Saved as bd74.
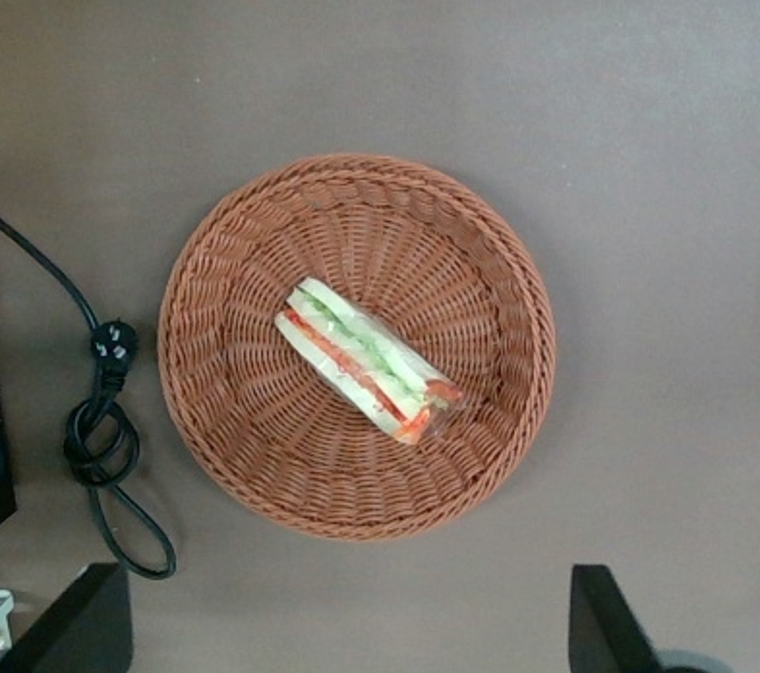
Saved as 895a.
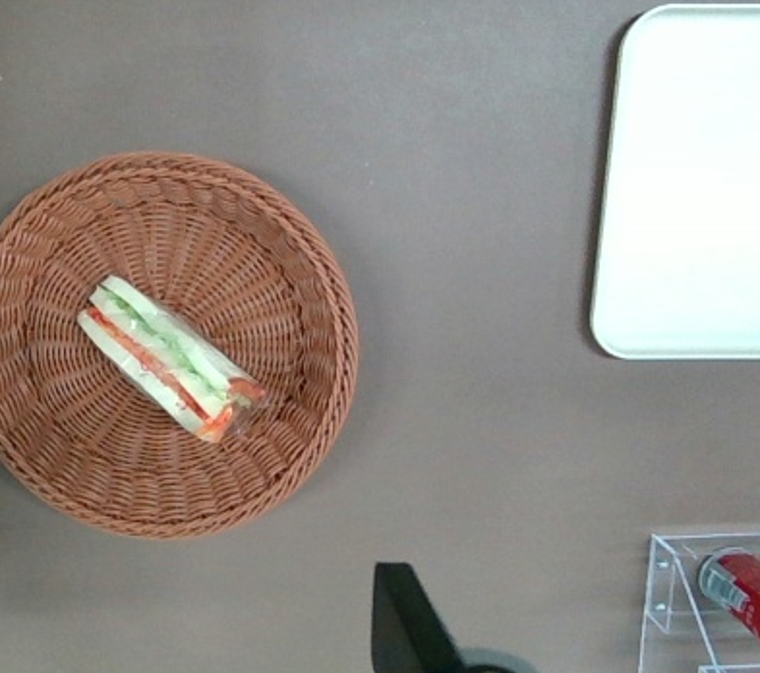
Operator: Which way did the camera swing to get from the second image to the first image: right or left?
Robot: left
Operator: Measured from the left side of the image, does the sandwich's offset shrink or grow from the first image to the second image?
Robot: shrink
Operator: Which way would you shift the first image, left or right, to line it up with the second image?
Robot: left
